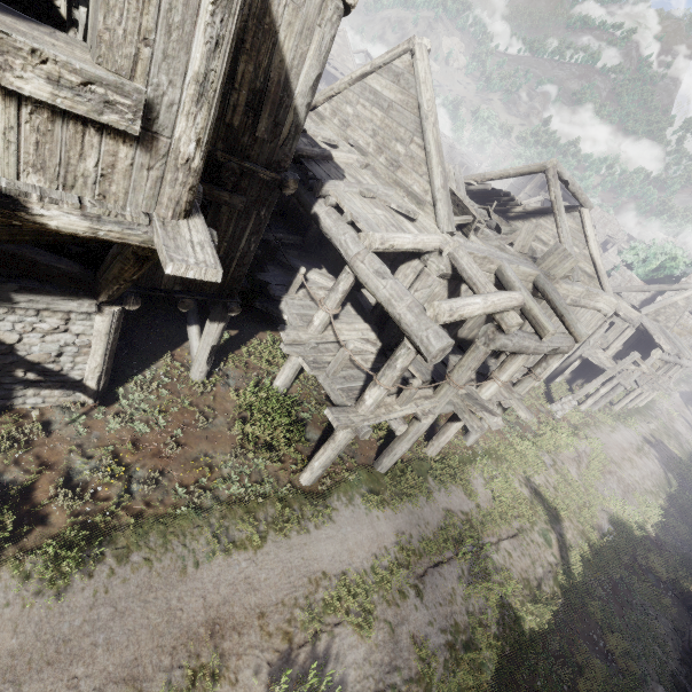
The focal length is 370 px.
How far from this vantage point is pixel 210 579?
626 centimetres

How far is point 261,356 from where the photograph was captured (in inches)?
434

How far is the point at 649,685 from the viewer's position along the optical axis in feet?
32.0

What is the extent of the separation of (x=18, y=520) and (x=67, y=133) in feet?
20.3

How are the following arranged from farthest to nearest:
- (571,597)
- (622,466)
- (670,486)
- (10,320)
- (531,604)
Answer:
(670,486) → (622,466) → (571,597) → (531,604) → (10,320)

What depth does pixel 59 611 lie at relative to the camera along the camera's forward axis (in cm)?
511

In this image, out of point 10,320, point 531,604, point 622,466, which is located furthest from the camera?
point 622,466

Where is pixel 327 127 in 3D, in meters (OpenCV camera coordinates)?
(-0.64, -7.30, 12.43)

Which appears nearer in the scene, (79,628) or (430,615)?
(79,628)

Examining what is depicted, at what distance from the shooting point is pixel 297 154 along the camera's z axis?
9880 millimetres

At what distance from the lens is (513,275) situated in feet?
33.2

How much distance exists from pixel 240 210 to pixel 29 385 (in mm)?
4994

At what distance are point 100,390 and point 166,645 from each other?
4757 millimetres

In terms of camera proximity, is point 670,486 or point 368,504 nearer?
point 368,504

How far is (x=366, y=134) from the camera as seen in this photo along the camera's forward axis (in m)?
11.2

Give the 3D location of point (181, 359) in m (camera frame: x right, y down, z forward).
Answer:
(-4.28, 0.35, 9.48)

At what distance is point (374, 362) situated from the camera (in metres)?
9.37

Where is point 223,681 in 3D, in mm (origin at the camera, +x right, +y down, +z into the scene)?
(-1857, 5106, 5454)

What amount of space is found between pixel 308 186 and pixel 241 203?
135 inches

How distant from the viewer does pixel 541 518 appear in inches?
485

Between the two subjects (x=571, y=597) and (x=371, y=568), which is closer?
(x=371, y=568)

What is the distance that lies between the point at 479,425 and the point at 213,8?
9.00 metres

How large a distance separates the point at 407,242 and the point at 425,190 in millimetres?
2117
